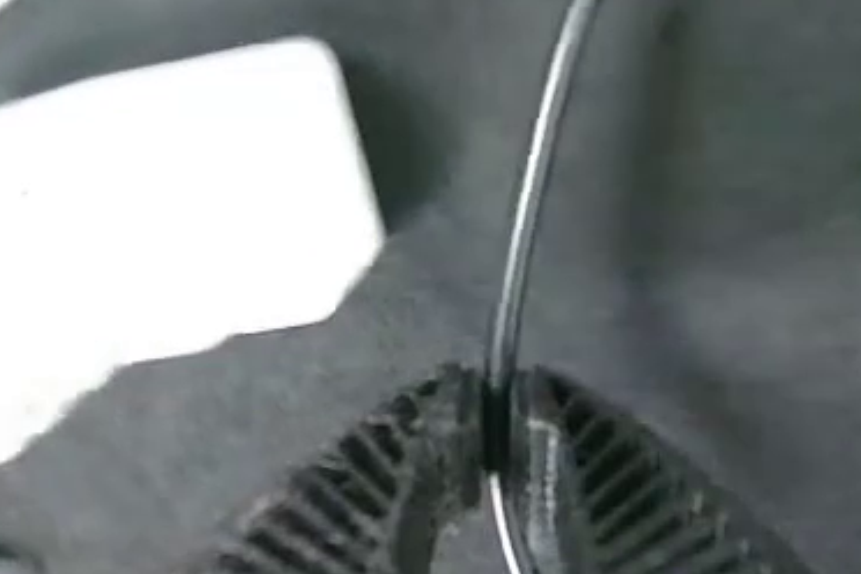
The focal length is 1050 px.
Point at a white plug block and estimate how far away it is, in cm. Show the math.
Pixel: (116, 221)
Opposite edges: (76, 85), (166, 355)
Span in the image = sqrt((166 - 76)^2 + (355 - 85)^2) = 285 px
True span: about 3.4 cm
Distance from the camera = focal length * true span / span in the image = 1050 * 3.4 / 285 = 12.5 cm
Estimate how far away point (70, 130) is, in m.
0.119
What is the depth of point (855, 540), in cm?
15.5
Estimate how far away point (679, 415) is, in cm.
14.8
